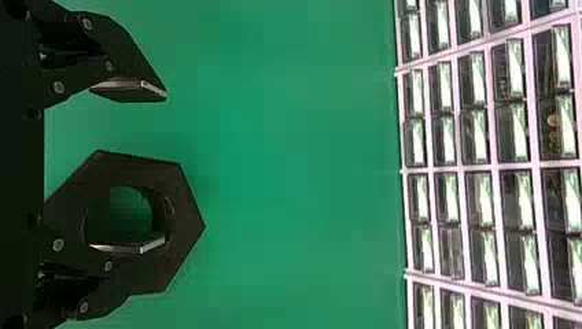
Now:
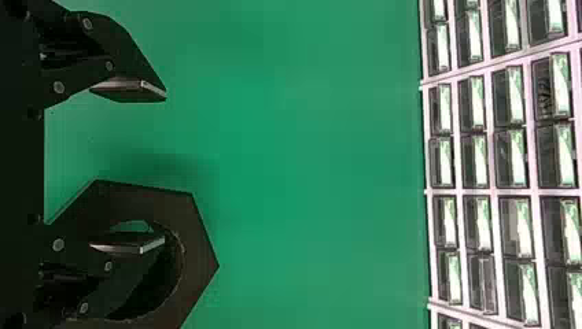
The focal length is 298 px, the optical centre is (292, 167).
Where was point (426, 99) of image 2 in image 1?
[400, 84]
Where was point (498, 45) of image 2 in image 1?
[463, 33]
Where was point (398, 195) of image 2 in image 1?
[375, 174]
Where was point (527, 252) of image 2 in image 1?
[488, 221]
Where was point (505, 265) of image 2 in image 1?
[471, 234]
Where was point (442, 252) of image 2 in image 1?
[416, 226]
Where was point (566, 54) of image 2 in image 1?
[520, 40]
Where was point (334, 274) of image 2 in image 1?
[313, 244]
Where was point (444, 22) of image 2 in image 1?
[415, 12]
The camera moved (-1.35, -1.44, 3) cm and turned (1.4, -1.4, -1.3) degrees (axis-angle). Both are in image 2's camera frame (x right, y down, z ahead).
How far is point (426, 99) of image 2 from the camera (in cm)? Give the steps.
Match in image 1: (400, 84)
Lens distortion: small
Without the rotation = (400, 84) rotated by (-1.4, 1.4, 1.3) degrees = (409, 94)
Disparity in x = 409 - 426 = -17 px
Pixels from centre = 409 - 292 = 117 px
Depth = (focal length × move right - pixels from centre × move ahead) / disparity = (298 × (-1.35) - 117 × 3) / (-17) = (-402.3 - 351) / (-17) = -753.3 / (-17) = 44.3 cm
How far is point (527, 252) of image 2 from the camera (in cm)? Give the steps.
Match in image 1: (488, 221)
Lens distortion: small
Without the rotation = (488, 221) rotated by (-1.4, 1.4, 1.3) degrees = (498, 234)
Disparity in x = 498 - 527 = -29 px
Pixels from centre = 498 - 292 = 206 px
Depth = (focal length × move right - pixels from centre × move ahead) / disparity = (298 × (-1.35) - 206 × 3) / (-29) = (-402.3 - 618) / (-29) = -1020.3 / (-29) = 35.2 cm
